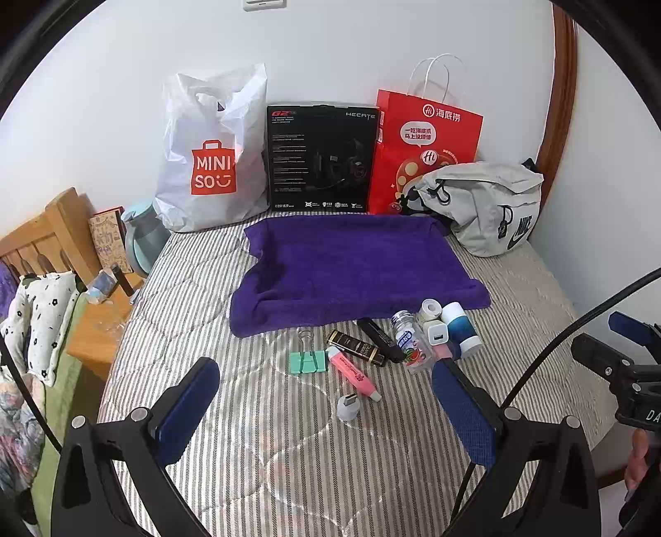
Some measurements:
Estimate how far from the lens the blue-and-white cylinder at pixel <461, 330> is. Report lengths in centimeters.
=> 30.0 centimeters
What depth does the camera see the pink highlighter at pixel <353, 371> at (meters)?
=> 0.281 meters
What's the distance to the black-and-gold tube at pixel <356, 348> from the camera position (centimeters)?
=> 30.4 centimeters
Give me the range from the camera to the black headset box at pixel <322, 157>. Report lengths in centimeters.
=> 44.9 centimeters
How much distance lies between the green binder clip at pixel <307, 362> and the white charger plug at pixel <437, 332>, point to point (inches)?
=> 6.5 inches
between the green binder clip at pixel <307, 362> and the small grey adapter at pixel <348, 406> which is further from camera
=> the green binder clip
